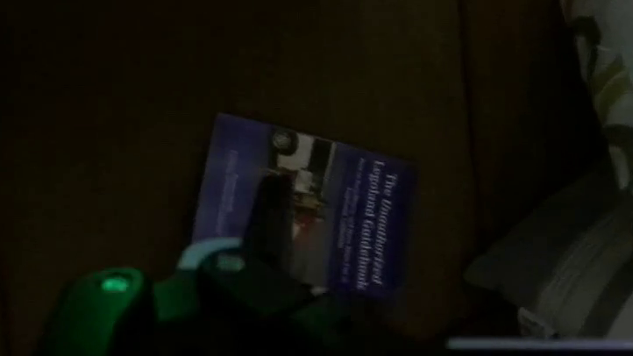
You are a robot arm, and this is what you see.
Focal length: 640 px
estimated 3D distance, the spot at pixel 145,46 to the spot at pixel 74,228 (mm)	198
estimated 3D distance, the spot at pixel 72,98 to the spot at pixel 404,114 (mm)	352
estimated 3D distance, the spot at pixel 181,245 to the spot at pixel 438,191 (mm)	290
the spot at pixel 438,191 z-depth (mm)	732
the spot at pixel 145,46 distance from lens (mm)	664
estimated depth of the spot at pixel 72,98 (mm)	654
